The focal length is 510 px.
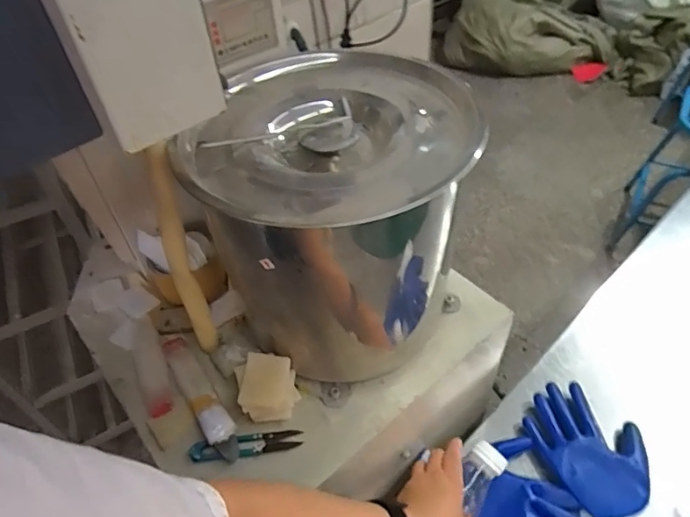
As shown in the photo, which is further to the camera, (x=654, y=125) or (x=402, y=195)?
(x=654, y=125)

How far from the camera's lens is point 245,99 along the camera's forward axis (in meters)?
0.484

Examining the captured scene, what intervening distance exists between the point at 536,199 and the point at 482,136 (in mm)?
1763

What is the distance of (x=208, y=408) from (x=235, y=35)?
36.8 centimetres

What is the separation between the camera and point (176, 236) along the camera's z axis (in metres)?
0.497

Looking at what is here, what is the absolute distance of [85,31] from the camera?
22.8 cm

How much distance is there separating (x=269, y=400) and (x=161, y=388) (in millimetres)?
131

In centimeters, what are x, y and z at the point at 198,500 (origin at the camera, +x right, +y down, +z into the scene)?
(-9.3, 15.4, 32.1)

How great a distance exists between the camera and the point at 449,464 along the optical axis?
0.557 m

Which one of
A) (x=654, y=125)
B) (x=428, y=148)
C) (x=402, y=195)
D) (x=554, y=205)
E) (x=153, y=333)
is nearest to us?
(x=402, y=195)

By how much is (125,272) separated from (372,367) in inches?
14.13

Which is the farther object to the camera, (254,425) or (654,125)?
(654,125)

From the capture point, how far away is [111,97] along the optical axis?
258 millimetres

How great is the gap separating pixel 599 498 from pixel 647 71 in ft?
7.805

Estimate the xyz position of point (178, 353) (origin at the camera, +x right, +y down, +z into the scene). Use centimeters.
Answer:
(-18.6, 10.6, 56.6)

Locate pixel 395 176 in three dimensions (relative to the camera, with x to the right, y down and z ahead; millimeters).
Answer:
(39, -63, 390)

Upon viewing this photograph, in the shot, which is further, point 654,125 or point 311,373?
point 654,125

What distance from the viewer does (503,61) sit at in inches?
99.76

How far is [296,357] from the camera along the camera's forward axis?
530mm

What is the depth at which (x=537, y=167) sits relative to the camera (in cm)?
216.8

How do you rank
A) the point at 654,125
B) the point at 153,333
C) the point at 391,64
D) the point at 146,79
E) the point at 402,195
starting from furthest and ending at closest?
the point at 654,125
the point at 153,333
the point at 391,64
the point at 402,195
the point at 146,79

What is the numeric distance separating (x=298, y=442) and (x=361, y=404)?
7.3cm

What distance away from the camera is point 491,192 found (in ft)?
7.216
